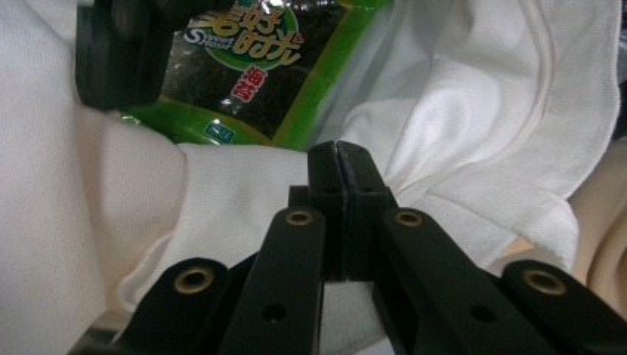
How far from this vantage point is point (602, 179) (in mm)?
273

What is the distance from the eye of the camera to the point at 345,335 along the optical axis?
0.253ft

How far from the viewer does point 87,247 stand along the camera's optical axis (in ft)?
0.283

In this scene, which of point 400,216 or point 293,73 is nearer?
point 400,216

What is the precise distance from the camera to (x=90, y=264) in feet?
0.283

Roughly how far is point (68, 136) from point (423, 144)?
11.7 cm

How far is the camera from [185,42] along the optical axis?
16.1cm

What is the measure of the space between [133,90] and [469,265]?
120 mm

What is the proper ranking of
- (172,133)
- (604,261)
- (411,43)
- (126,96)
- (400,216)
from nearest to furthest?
1. (400,216)
2. (126,96)
3. (172,133)
4. (411,43)
5. (604,261)

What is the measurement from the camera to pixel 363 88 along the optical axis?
0.184 metres

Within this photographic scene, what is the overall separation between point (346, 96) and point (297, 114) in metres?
0.039

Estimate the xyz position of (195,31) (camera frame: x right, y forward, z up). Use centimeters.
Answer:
(-6.0, 16.3, 7.4)

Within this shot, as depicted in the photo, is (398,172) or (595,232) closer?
(398,172)

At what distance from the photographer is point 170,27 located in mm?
100

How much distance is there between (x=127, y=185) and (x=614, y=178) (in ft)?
1.187

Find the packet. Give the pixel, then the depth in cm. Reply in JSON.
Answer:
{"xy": [243, 67], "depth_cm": 16.2}

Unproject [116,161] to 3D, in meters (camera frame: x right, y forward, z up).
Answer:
(-0.062, 0.100, 0.005)

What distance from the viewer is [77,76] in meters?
0.106
